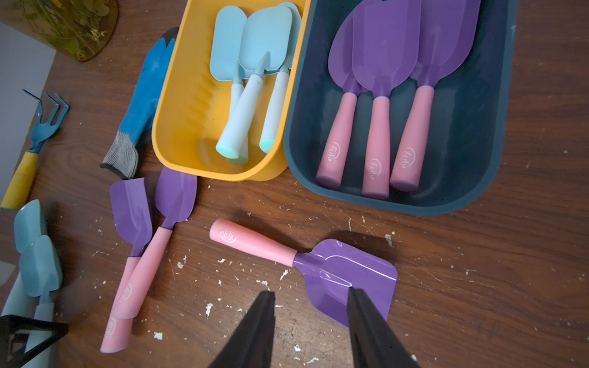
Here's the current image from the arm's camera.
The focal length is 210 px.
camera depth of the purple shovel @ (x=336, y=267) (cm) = 21.2
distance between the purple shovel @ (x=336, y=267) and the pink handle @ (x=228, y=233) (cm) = 12.5
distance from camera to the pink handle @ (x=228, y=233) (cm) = 23.5
